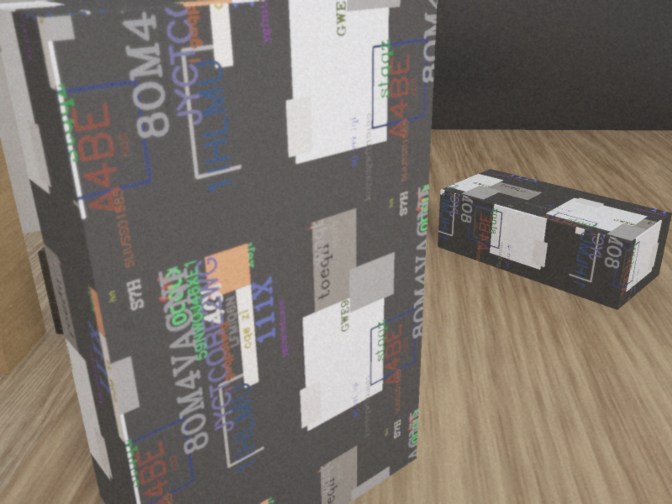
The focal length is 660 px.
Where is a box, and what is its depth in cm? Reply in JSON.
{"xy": [554, 234], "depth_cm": 60.8}
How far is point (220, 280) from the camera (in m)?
0.278
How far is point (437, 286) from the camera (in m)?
0.633
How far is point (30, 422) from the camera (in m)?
1.729
